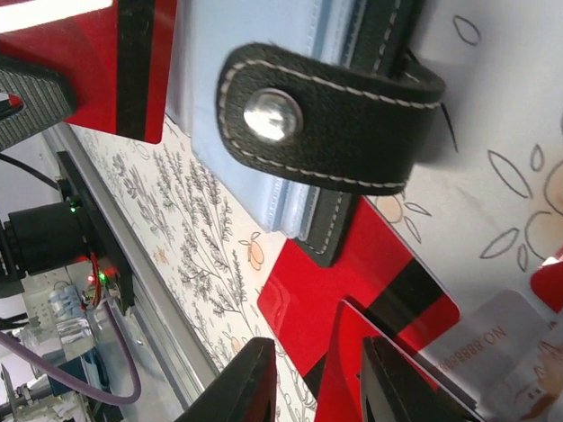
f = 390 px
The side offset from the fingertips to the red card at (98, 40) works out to 7.7 cm left.
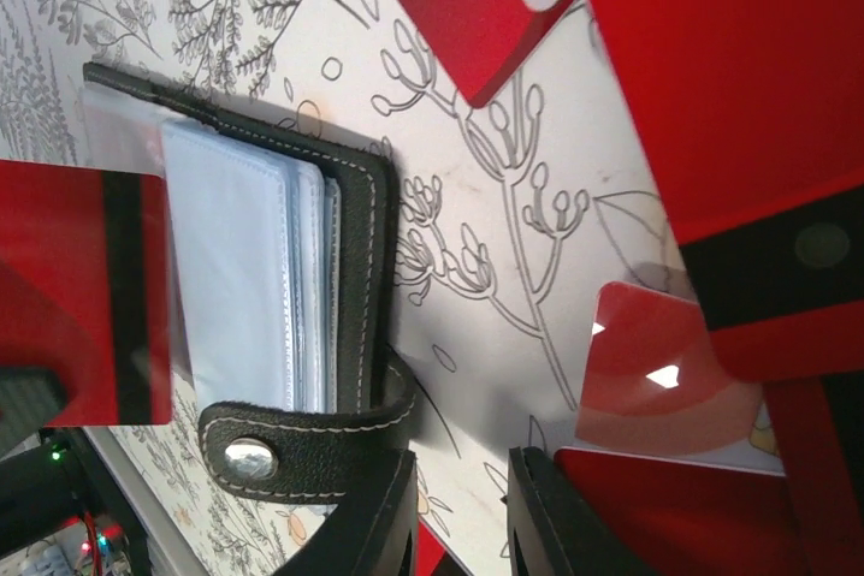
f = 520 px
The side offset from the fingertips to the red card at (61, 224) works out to 12.1 cm left.
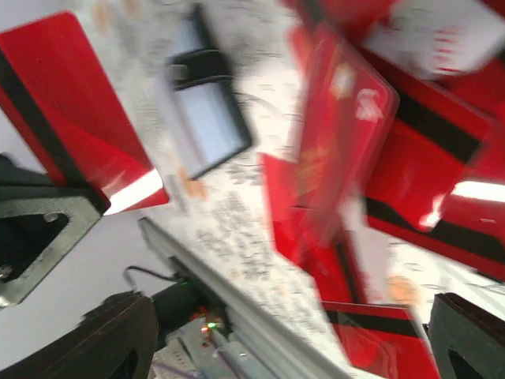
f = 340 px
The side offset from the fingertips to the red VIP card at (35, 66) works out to 10.2 cm left.
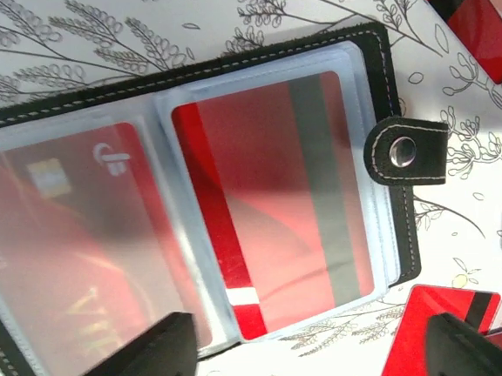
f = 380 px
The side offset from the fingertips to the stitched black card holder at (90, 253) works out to 7.0 cm left.
